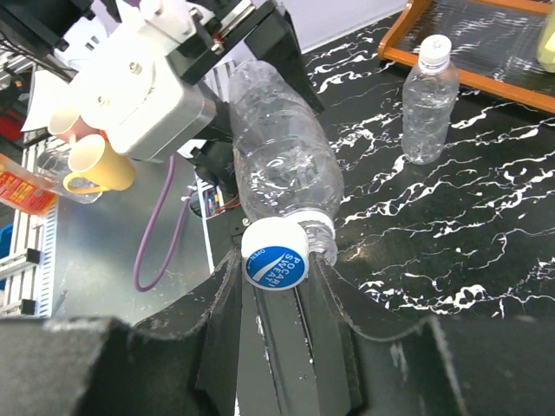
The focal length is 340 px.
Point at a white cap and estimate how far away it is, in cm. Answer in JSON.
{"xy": [274, 243], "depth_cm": 13.2}
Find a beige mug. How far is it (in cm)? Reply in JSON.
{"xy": [93, 160], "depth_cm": 63.5}
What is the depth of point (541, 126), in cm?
49.6
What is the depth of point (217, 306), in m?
0.086
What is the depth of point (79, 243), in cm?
68.1
